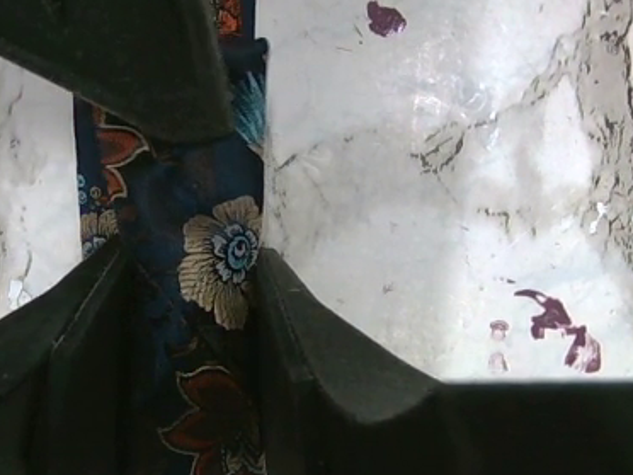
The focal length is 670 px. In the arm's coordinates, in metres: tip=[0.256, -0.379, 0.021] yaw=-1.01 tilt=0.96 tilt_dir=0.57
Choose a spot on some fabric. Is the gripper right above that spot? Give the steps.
Fabric: at (184, 203)
Going straight down, the gripper lands at: (192, 265)
Error right in the image ≈ -0.001 m
Error up in the image ≈ 0.014 m
Image right, in the arm's axes = (cos(yaw), sin(yaw)) = (cos(-1.01), sin(-1.01)) = (0.532, -0.847)
Image up, in the arm's axes = (-sin(yaw), cos(yaw)) = (0.847, 0.532)
Move = error right × image right + error up × image up = -0.001 × (0.532, -0.847) + 0.014 × (0.847, 0.532) = (0.011, 0.008) m
New position = tip + move = (0.256, -0.379) + (0.011, 0.008) = (0.267, -0.371) m
Distance to move = √(0.011² + 0.008²) = 0.014 m
Lined up (within 0.02 m)? 0.014 < 0.02, so yes
